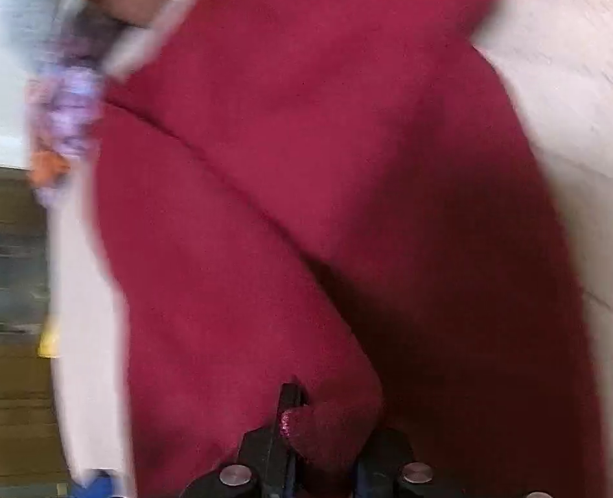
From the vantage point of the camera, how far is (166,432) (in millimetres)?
207

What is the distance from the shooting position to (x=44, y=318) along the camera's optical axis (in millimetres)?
1048

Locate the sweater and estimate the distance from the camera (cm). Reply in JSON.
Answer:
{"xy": [343, 127], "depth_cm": 13.9}

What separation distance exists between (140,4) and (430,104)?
57.6 centimetres

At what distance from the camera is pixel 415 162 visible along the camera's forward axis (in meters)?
0.119

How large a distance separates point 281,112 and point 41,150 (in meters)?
0.672

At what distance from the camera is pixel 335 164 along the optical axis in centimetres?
13.9

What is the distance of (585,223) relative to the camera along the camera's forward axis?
0.308ft

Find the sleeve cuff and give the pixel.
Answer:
(335, 419)

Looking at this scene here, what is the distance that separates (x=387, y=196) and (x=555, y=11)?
9.6 centimetres

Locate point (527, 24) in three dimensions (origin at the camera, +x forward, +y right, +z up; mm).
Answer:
(111, 78, 83)

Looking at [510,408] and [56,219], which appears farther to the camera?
[56,219]

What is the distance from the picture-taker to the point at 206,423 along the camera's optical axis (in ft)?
0.590

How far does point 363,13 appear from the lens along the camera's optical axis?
0.139 m

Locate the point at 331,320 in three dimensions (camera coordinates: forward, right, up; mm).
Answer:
(125, 8, -23)

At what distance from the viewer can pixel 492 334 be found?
0.319 ft

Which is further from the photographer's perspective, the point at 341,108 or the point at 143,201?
the point at 143,201

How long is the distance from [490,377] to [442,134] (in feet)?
0.239

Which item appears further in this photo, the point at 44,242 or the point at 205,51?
the point at 44,242
